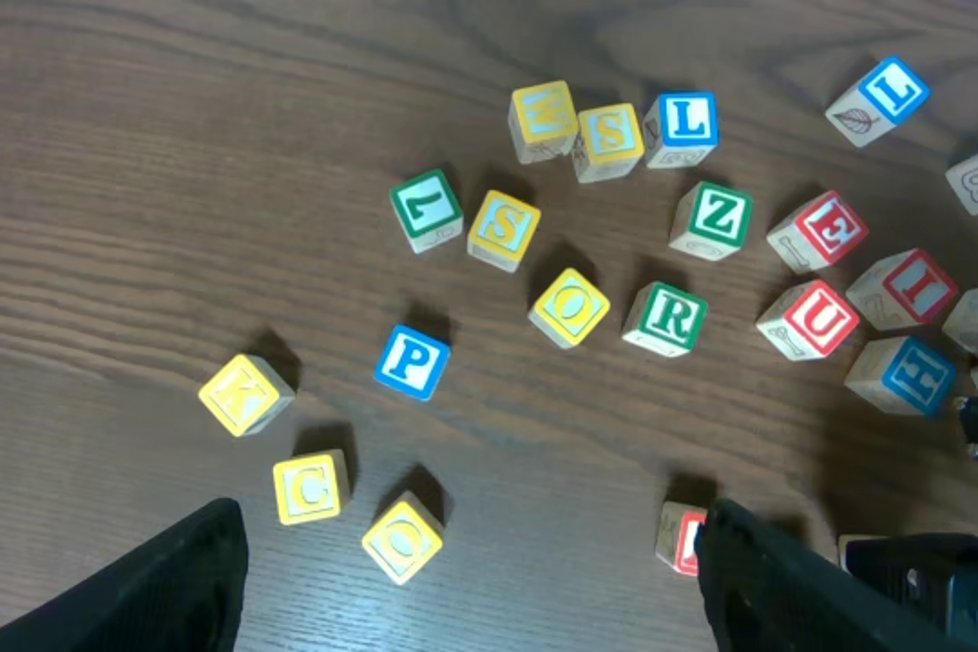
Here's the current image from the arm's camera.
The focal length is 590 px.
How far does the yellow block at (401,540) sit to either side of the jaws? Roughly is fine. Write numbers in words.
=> thirty-two millimetres left
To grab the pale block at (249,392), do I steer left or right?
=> left
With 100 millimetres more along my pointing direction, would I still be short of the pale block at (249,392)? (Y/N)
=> Y
